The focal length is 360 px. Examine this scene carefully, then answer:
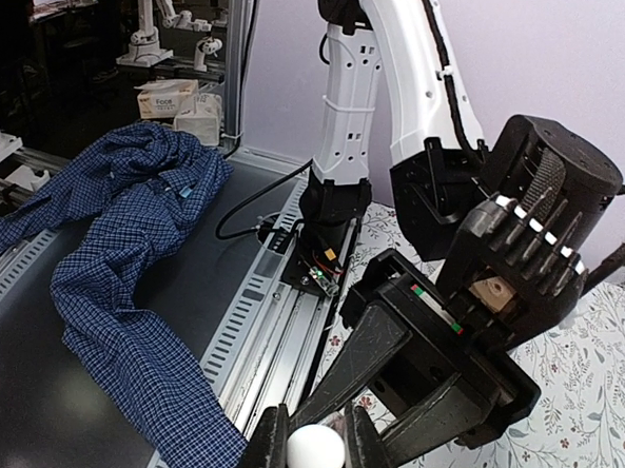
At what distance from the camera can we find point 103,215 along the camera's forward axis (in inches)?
18.40

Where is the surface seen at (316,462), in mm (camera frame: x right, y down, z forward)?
(1, 52, 70)

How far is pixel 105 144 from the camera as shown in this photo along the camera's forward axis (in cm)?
58.8

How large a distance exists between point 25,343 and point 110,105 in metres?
2.573

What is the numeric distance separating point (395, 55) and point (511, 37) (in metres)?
0.384

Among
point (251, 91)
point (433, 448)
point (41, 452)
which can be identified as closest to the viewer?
point (433, 448)

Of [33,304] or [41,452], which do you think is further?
[33,304]

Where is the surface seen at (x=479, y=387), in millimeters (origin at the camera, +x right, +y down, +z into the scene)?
(65, 59, 121)

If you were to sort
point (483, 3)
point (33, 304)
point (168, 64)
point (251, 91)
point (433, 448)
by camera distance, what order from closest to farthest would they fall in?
point (433, 448)
point (33, 304)
point (483, 3)
point (251, 91)
point (168, 64)

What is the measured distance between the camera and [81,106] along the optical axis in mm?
2306

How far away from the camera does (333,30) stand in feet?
1.110

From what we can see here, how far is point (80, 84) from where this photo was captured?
2.466 metres

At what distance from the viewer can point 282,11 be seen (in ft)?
1.782

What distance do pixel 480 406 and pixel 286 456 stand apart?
0.280ft

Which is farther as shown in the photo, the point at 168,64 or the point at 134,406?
the point at 168,64

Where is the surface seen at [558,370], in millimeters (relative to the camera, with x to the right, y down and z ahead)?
(392, 217, 453)

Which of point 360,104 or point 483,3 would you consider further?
point 483,3

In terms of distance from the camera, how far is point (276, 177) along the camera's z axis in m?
0.692

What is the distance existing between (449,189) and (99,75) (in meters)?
3.318

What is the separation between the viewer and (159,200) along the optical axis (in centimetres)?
55.4

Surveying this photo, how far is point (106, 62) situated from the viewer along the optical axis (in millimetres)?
2529

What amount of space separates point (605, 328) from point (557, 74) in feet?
1.600

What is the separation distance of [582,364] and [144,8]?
1.452 meters
